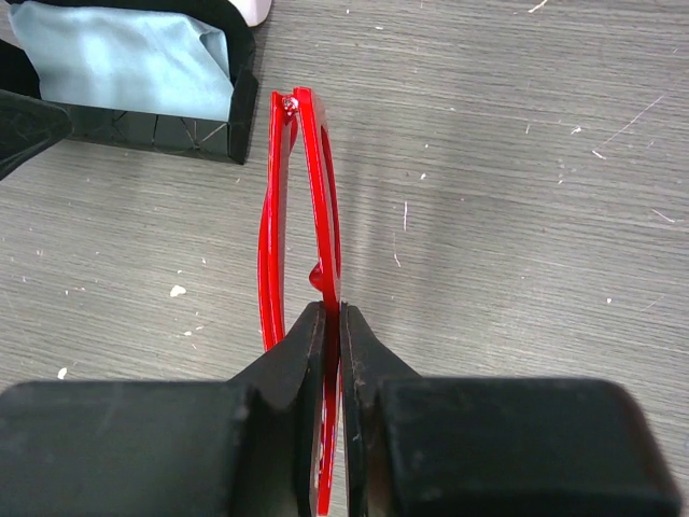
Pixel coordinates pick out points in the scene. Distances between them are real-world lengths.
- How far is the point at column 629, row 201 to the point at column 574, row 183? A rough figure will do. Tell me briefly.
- roughly 30 mm
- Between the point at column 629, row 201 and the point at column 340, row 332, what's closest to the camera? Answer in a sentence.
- The point at column 340, row 332 is nearer the lens.
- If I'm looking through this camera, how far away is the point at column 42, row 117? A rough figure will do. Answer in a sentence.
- The point at column 42, row 117 sits about 188 mm away.
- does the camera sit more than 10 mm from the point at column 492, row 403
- Yes.
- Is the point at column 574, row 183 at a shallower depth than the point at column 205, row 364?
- Yes.
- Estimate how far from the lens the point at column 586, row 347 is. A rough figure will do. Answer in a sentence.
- The camera is 235 mm from the point at column 586, row 347.
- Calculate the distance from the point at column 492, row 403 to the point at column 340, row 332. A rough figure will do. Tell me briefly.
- 89 mm
